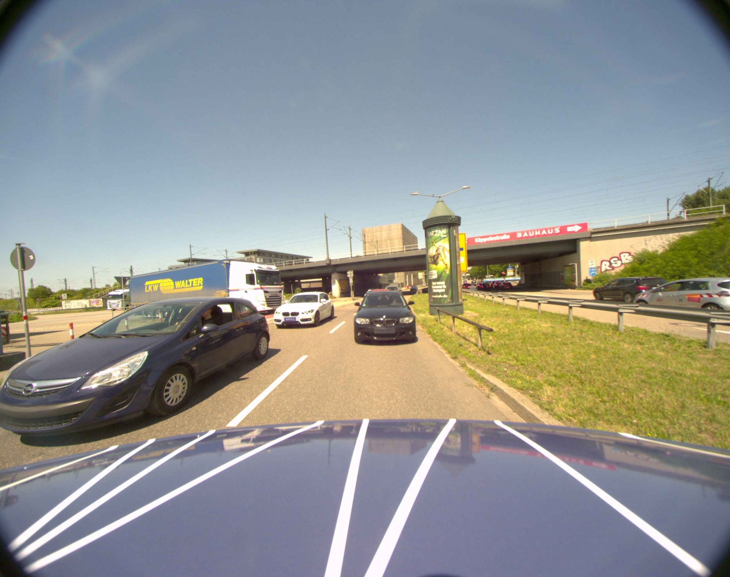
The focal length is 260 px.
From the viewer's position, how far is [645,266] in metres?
23.6

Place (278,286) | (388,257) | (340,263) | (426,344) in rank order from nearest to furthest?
(426,344) → (278,286) → (388,257) → (340,263)

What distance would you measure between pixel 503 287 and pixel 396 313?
45.3 m

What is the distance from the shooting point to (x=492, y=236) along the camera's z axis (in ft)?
112

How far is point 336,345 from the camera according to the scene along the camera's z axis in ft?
24.8

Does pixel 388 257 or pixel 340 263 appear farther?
pixel 340 263

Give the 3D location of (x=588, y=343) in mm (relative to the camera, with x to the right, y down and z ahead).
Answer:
(5588, 1310, 6450)

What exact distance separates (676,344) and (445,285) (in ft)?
21.6

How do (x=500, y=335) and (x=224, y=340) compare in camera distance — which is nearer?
(x=224, y=340)

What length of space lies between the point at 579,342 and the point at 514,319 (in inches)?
139

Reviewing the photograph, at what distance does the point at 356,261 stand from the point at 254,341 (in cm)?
3885

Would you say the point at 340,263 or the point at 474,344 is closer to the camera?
the point at 474,344

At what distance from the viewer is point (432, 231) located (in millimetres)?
11287

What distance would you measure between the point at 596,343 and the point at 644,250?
96.4 ft

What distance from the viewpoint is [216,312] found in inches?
179

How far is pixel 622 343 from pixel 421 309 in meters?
9.24

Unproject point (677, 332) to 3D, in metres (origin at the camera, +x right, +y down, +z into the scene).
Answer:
(9.60, 1.26, 7.92)

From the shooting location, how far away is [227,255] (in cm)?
7553

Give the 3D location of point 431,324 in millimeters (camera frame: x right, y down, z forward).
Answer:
(2524, 1265, 9898)

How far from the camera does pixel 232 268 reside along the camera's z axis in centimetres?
1828

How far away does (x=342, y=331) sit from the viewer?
9.99 m

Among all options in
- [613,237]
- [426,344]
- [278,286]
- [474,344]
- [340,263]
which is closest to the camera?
[474,344]

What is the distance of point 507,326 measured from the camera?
29.4 ft
